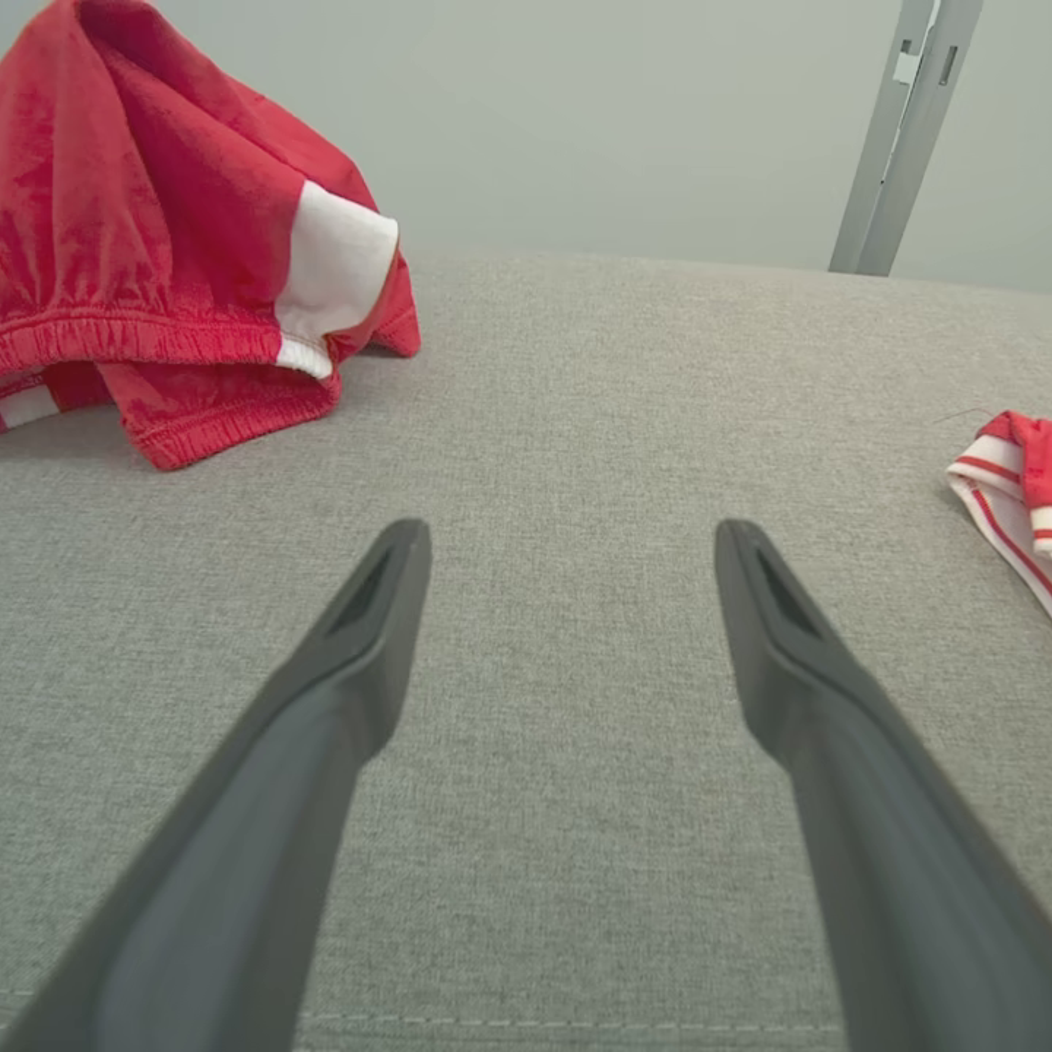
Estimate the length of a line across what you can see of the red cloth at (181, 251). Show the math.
Actual size ≈ 14.1 cm
Edge pixels: (147, 455), (213, 64)
Size in pixels = √((213 − 147)² + (455 − 64)²) = 397 px
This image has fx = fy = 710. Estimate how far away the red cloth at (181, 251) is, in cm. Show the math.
Depth = focal length × actual size / size in pixels = 710 × 14.1 / 397 = 25.2 cm
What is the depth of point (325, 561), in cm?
24.3
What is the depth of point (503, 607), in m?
0.234
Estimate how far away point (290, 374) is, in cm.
29.6
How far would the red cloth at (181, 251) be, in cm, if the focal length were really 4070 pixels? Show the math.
Depth = focal length × actual size / size in pixels = 4070 × 14.1 / 397 = 144.6 cm
